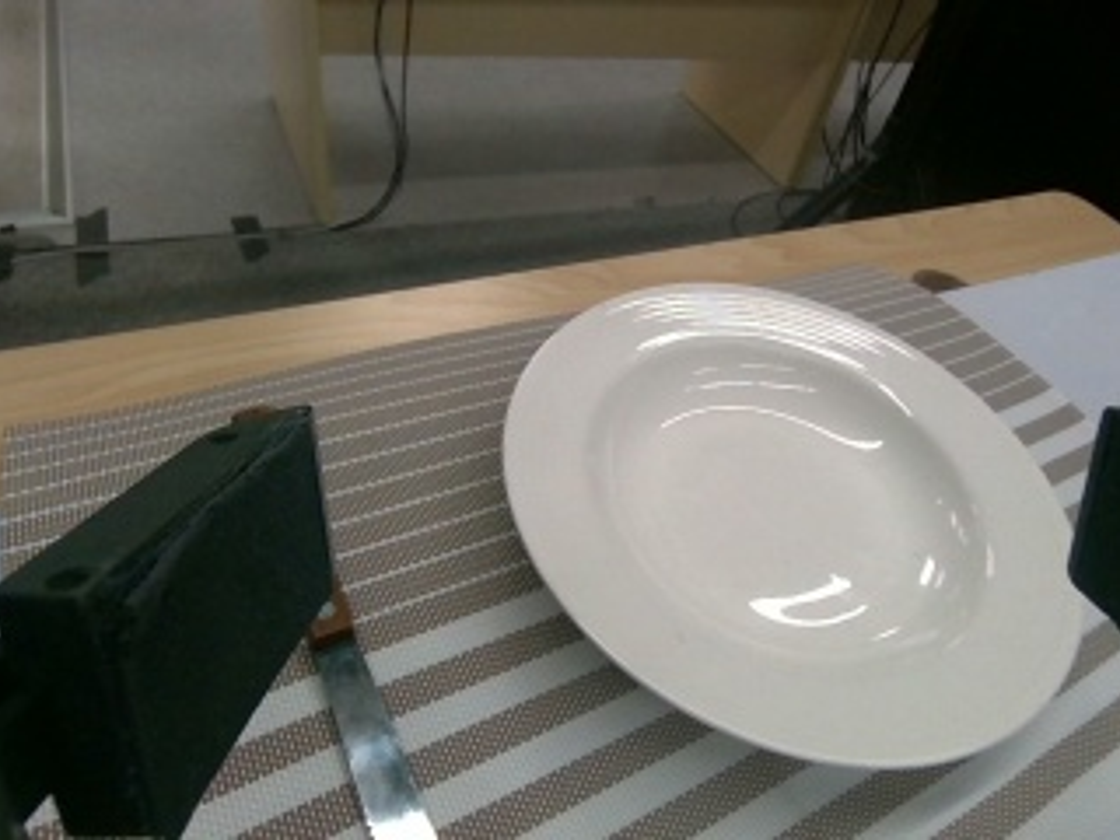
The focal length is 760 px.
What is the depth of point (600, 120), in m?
2.090
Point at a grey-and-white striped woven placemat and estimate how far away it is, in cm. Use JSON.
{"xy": [554, 754], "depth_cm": 22.6}
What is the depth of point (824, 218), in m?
1.665
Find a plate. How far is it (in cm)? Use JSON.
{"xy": [792, 523], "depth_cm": 29.7}
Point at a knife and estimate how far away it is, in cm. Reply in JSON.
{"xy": [344, 670], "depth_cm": 22.7}
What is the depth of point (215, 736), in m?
0.068
